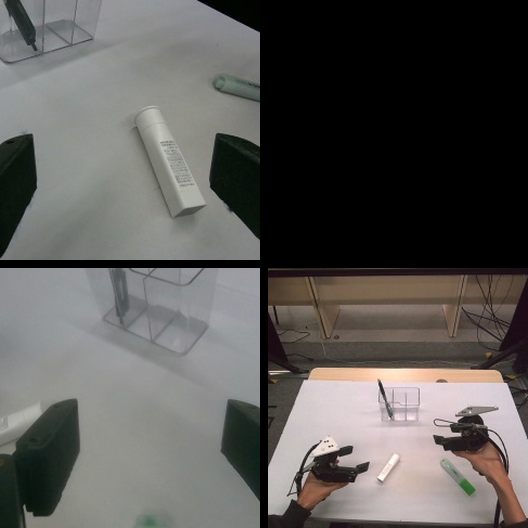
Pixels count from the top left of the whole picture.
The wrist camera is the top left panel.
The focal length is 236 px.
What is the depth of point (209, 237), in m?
0.16
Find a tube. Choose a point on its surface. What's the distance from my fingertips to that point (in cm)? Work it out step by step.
Where the fingertips would meet: pixel (124, 145), depth ~ 11.4 cm
Tube: pixel (169, 160), depth ~ 17.2 cm
Forward = object depth - fingertip depth = 17.2 - 11.4 = 5.8 cm
Right of the fingertips ~ 3.8 cm
Down from the fingertips ~ 1.5 cm
Distance = sqrt(forward**2 + right**2 + down**2) = sqrt(5.8**2 + 3.8**2 + 1.5**2) = 7.1 cm
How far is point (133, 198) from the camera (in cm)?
17.0
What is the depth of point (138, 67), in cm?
28.9
